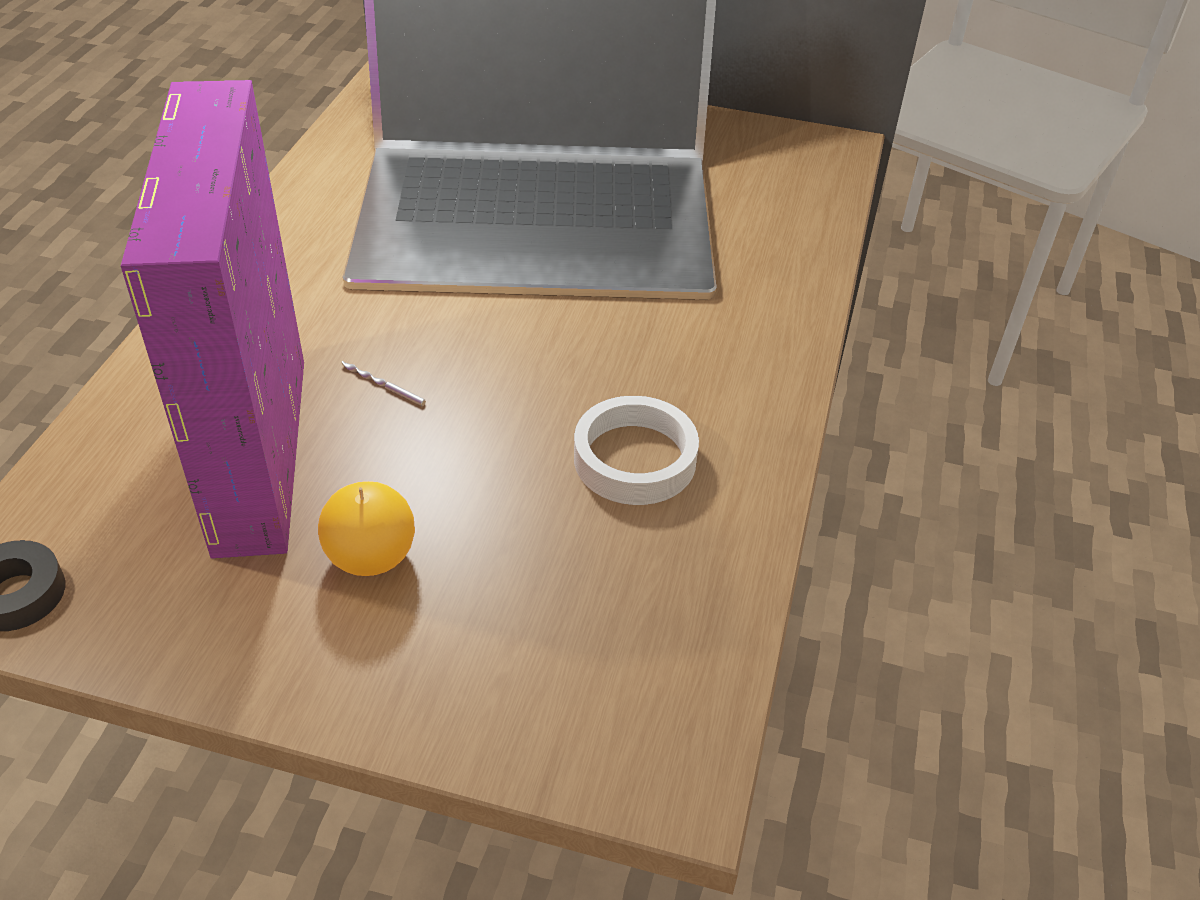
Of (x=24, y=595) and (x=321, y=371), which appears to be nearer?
(x=24, y=595)

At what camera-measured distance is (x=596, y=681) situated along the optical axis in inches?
31.10

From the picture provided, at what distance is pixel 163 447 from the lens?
92.8 centimetres

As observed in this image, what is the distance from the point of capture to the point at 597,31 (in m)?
1.159

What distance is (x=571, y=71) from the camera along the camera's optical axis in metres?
1.180

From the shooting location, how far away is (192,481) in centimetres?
79.5

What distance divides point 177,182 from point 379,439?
0.277 m

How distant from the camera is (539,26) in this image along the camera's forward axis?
1157 millimetres

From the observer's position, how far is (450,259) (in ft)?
3.584

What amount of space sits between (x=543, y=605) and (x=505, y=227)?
1.444 ft

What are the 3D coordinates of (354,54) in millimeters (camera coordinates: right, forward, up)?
(-678, 3294, 1093)

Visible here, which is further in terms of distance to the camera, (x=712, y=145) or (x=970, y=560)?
(x=970, y=560)

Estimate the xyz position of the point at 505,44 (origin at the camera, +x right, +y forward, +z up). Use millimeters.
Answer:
(-92, 1166, 396)

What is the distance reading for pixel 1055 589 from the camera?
2042mm

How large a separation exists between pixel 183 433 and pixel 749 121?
2.553 feet

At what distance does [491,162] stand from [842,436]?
125.3 centimetres

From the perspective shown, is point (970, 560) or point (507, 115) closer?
point (507, 115)
